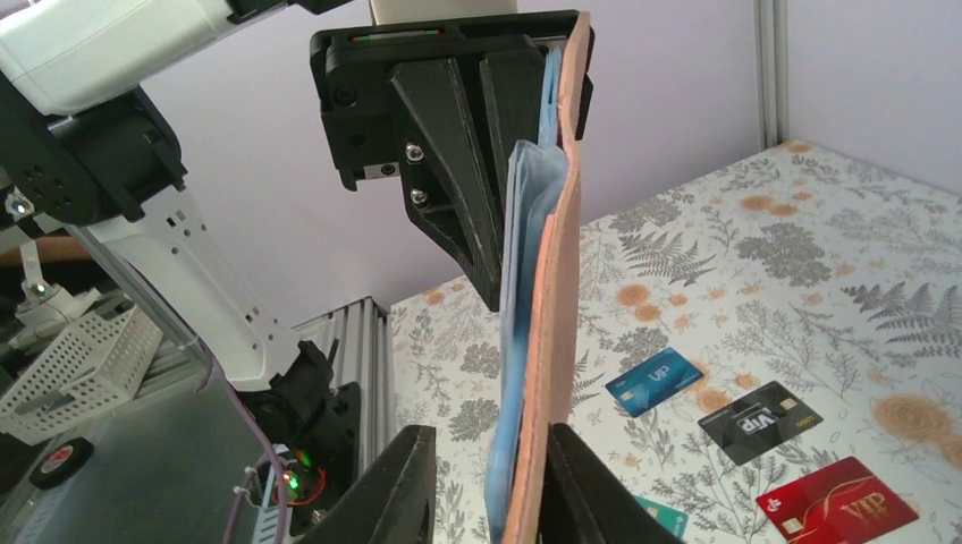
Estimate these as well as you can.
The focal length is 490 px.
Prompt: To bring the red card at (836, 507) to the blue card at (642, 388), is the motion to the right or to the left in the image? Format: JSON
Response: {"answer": "left"}

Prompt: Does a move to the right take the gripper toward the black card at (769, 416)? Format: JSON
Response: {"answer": true}

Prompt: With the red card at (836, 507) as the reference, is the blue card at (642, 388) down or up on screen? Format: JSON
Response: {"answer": "up"}

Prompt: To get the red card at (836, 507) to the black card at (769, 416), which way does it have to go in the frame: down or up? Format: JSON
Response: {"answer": "up"}

